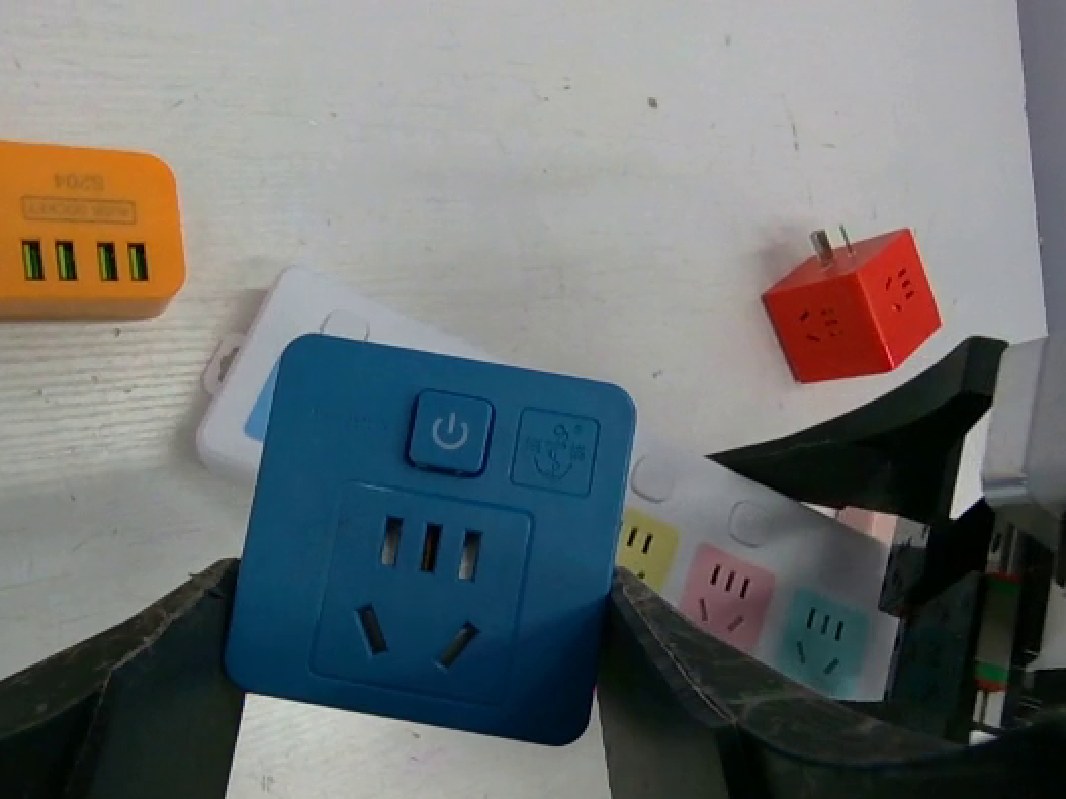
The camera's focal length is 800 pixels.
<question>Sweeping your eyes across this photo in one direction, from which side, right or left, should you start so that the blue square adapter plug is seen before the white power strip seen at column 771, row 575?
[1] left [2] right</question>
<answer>[1]</answer>
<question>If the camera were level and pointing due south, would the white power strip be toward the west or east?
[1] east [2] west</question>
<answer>[2]</answer>
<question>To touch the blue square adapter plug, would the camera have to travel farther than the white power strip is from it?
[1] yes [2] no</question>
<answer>[2]</answer>
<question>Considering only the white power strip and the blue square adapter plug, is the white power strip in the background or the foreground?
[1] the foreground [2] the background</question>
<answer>[2]</answer>
